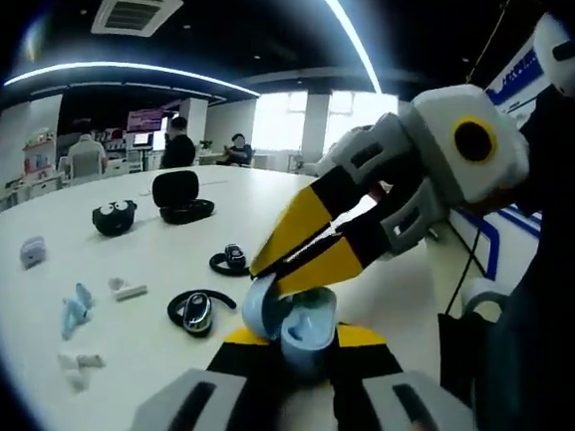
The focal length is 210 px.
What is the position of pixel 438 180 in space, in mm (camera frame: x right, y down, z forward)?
(98, -24, 110)

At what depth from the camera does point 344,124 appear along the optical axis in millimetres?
4277

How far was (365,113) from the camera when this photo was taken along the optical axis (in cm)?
401.4

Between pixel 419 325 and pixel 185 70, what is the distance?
15.982 feet

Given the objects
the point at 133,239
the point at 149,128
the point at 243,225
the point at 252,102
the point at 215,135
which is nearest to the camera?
the point at 133,239

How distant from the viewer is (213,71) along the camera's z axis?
3.480m

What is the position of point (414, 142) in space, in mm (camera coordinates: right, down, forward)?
(81, -48, 113)

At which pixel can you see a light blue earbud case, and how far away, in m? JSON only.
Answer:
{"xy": [315, 317], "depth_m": 0.088}

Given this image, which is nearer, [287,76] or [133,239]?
[133,239]

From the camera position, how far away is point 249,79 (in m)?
4.124

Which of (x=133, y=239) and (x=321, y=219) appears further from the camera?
(x=133, y=239)

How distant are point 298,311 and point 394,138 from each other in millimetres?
114

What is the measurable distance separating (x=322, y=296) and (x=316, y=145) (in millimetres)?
4883

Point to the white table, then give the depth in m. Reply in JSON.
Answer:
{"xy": [159, 262], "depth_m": 0.178}

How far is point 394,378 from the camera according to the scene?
47 millimetres

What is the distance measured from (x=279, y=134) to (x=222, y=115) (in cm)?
217.3

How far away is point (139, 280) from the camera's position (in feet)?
0.476

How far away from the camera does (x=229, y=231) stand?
0.878 ft

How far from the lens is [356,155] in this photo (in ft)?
0.354

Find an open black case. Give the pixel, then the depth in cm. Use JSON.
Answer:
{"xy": [182, 196], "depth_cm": 31.7}

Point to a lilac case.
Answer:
[32,251]
